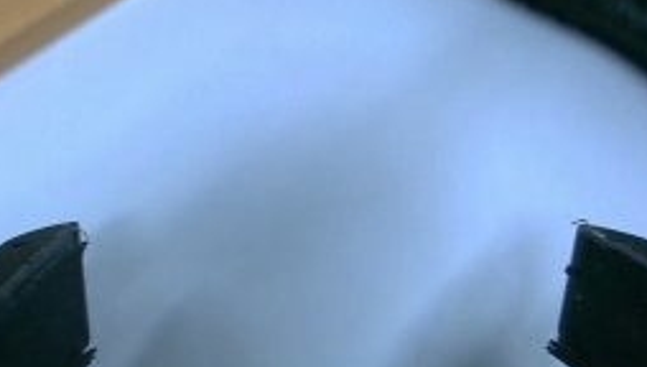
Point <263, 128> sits 5.4 inches from the camera.
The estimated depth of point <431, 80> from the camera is 5.8 inches.
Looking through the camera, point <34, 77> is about 5.4 inches away.
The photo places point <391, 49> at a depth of 5.9 inches.
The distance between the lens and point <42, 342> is 2.9 inches.
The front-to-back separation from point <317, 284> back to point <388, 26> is 1.3 inches.
